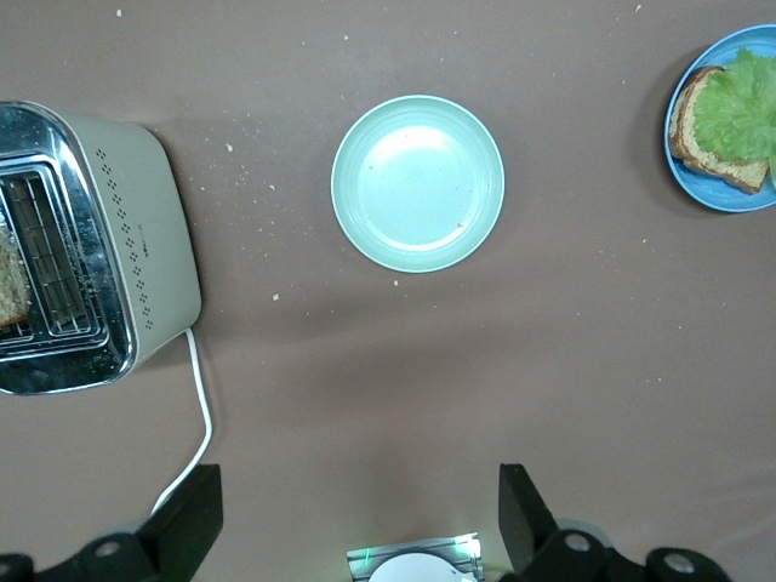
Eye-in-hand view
[request] Relative to the gripper's fingertips, what are the x, y and z of the toaster? Camera axes x right, y down, z forward; units millimeters.
[reply] -238, -126, 222
